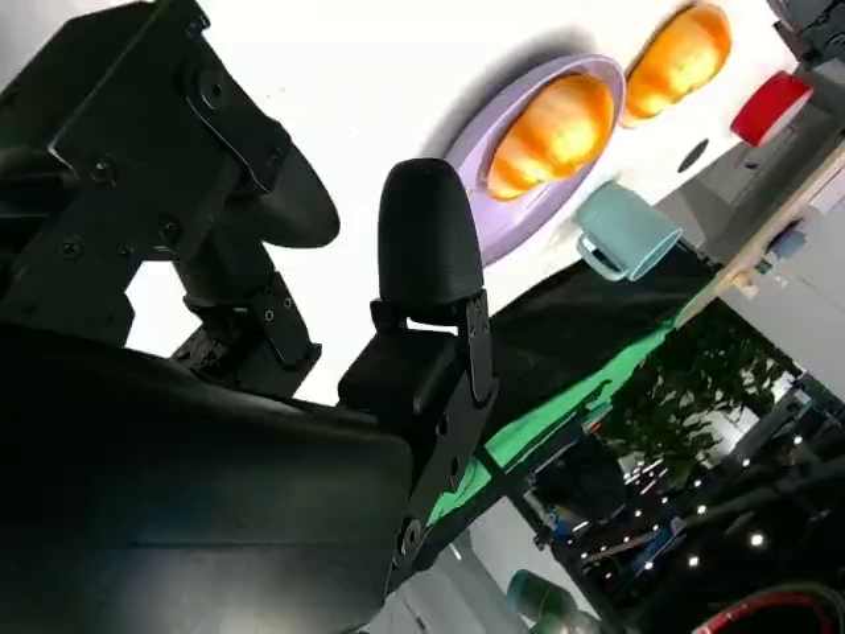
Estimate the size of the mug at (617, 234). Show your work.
Actual size ≈ 9.2 cm
Endpoints: (589, 266), (647, 203)
Size in pixels = √((647 − 589)² + (266 − 203)²) = 86 px
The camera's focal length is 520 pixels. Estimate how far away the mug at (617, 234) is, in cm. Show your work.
Distance from the camera = focal length × actual size ÷ size in pixels = 520 × 9.2 ÷ 86 = 55.6 cm
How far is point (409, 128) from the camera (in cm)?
29.7
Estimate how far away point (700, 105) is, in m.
0.591
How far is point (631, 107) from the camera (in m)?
0.432
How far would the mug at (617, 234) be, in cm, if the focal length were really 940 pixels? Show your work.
Distance from the camera = focal length × actual size ÷ size in pixels = 940 × 9.2 ÷ 86 = 100.6 cm
